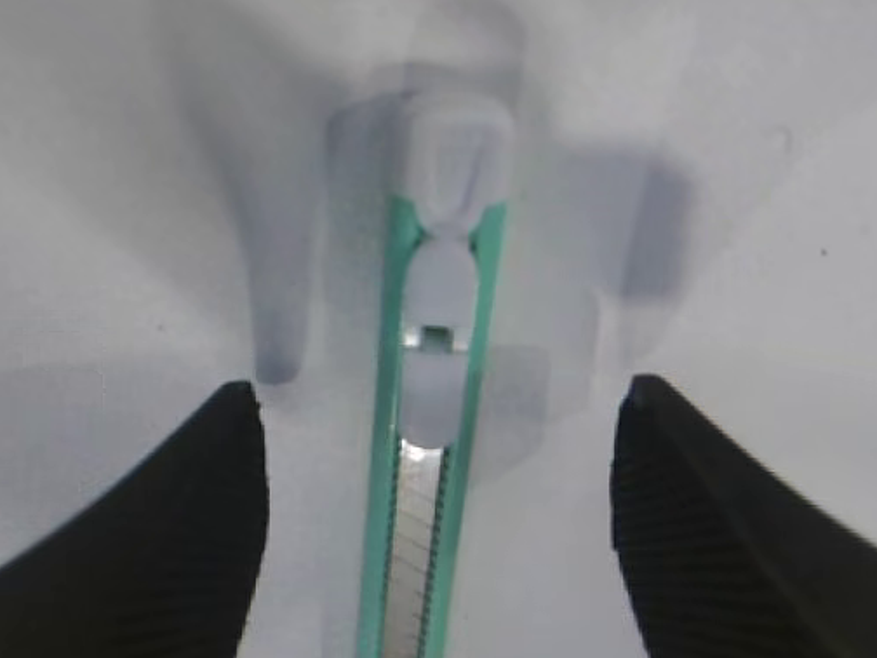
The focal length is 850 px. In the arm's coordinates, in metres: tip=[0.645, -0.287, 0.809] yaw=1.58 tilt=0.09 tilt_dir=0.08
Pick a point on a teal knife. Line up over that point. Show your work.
Teal knife: pixel (437, 362)
Where the gripper would land: (434, 404)
Error right in the image ~ 0.000 m
Error up in the image ~ 0.008 m
Image right, in the arm's axes = (cos(yaw), sin(yaw)) = (cos(1.58), sin(1.58)) = (-0.009, 1.000)
Image up, in the arm's axes = (-sin(yaw), cos(yaw)) = (-1.000, -0.009)
Move = error right * image right + error up * image up = 0.000 * (-0.009, 1.000) + 0.008 * (-1.000, -0.009) = (-0.008, 0.000) m
New position = tip + move = (0.645, -0.287) + (-0.008, 0.000) = (0.637, -0.287) m
Distance to move = sqrt((-0.008)**2 + 0.000**2) = 0.008 m
Lined up to begin with (within 0.02 m)? 0.008 < 0.02, so yes
